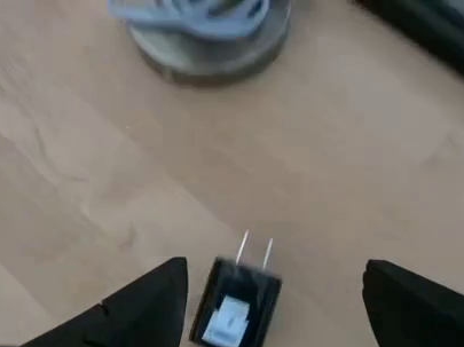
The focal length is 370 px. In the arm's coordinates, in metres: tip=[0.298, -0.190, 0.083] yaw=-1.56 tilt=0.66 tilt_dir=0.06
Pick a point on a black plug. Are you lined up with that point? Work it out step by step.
Black plug: at (236, 312)
Where the gripper would land if lowered vertically: (268, 286)
Offset right in the picture ~ -0.014 m
Offset up in the picture ~ -0.011 m
Picture right, in the arm's axes = (cos(yaw), sin(yaw)) = (cos(-1.56), sin(-1.56)) = (0.011, -1.000)
Picture up, in the arm's axes = (-sin(yaw), cos(yaw)) = (1.000, 0.011)
Move = offset right * picture right + offset up * picture up = -0.014 * (0.011, -1.000) + (-0.011) * (1.000, 0.011) = (-0.011, 0.014) m
Goal = tip + move = (0.298, -0.190) + (-0.011, 0.014) = (0.287, -0.176) m
Length of the move = sqrt((-0.011)**2 + 0.014**2) = 0.018 m
Lined up (within 0.02 m)? 0.018 < 0.02, so yes
